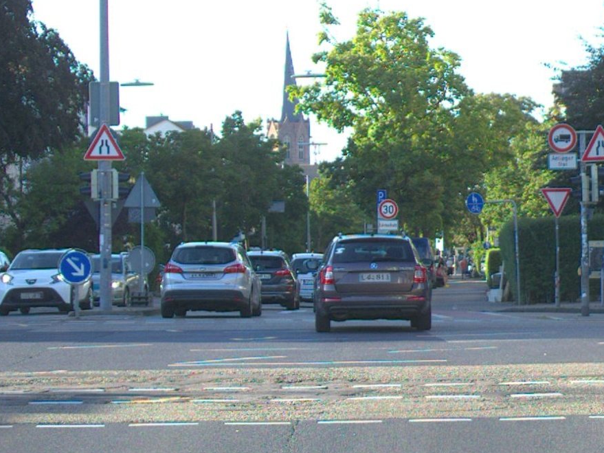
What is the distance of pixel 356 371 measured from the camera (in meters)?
23.7

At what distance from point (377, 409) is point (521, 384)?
120 inches

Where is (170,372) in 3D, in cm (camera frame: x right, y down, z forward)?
(-133, 147, 2390)

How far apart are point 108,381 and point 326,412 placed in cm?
438

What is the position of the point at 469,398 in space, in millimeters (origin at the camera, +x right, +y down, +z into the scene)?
(1451, 1483, 20370)

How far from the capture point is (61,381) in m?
23.1

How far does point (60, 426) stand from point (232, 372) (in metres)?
5.91

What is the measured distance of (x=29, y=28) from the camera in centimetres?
8025

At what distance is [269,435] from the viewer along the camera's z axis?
17.3 m

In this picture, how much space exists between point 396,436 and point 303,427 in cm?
95

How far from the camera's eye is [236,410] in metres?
19.4

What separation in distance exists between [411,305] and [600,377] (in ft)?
37.7

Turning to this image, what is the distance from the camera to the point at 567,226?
214ft

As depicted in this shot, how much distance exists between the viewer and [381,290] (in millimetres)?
33919

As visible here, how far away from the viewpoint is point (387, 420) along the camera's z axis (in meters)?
18.3

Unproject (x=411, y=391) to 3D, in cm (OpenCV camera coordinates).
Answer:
(100, 149, 2139)

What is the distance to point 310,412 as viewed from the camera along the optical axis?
1922cm
